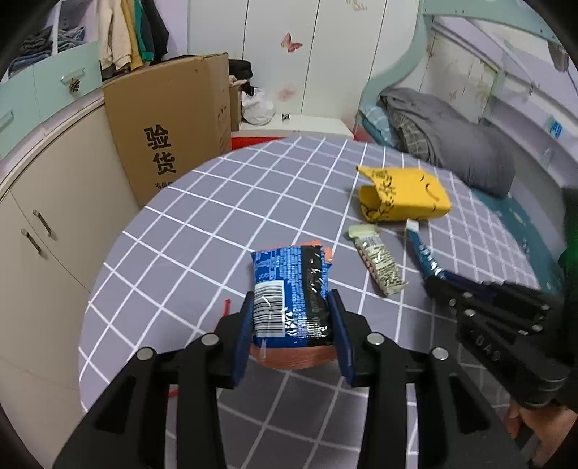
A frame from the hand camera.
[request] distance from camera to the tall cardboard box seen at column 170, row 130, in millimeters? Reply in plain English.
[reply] Close to 650 mm.
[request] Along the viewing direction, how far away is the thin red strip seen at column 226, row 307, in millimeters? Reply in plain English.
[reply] I'd estimate 149 mm.
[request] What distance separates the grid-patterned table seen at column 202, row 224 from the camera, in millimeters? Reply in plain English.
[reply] Its depth is about 198 mm.
